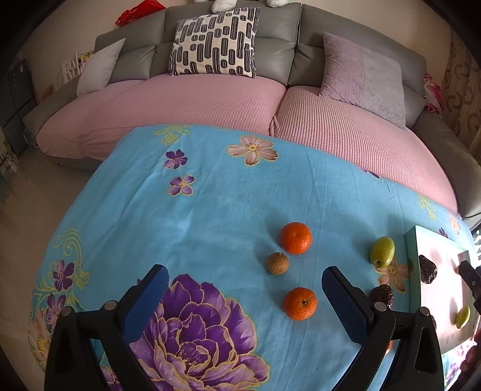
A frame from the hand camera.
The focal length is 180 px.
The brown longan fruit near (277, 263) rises 17 mm from the table.
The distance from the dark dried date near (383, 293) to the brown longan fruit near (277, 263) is 147 mm.
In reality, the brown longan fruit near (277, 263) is 25 mm wide.
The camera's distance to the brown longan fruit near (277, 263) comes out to 193 mm.
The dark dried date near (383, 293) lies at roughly 163 mm from the camera.
